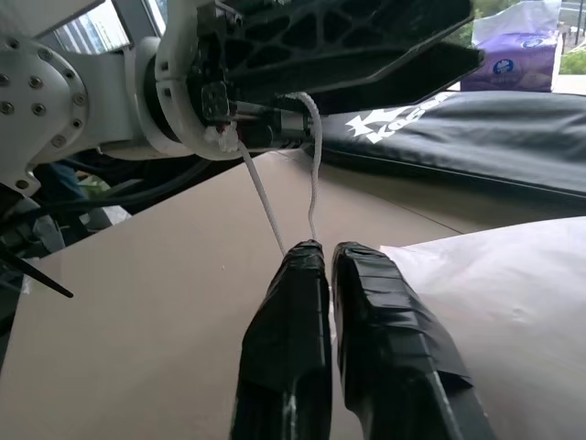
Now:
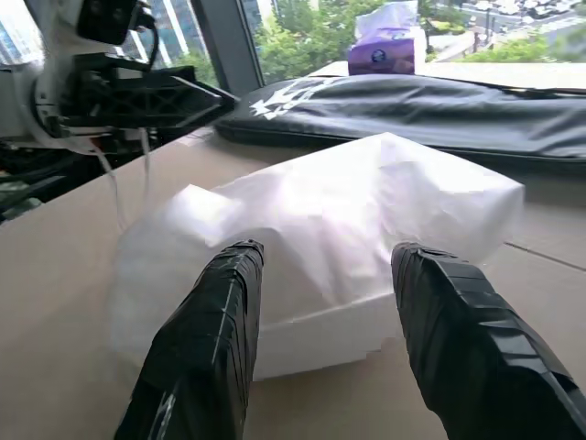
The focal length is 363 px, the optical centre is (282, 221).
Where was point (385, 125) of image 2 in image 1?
[533, 160]
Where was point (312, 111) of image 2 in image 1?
[428, 135]
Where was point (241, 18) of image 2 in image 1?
hidden
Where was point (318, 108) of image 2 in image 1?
[435, 132]
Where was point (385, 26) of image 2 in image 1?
[513, 30]
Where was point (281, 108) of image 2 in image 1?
[386, 129]
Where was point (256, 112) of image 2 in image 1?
[355, 131]
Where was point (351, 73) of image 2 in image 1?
[464, 87]
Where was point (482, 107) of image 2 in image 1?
out of view
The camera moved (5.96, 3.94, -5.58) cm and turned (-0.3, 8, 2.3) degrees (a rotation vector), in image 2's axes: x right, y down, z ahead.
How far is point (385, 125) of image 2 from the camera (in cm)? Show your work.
Match in image 1: (533, 160)
Lens distortion: too large to triangulate
Depth ≈ 39.5 cm
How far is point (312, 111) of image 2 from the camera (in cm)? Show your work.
Match in image 1: (428, 135)
Lens distortion: small
Without the rotation = (428, 135) rotated by (0.3, -8, -2.3) degrees = (369, 132)
Parallax in x = 369 - 312 = 57 px
Pixels from centre = 369 - 282 = 87 px
Depth = (focal length * move right - pixels from centre * move ahead) / parallax = (363 * 5.96 - 87 * (-5.58)) / 57 = (2163.48 - (-485.46)) / 57 = 2648.94 / 57 = 46.5 cm
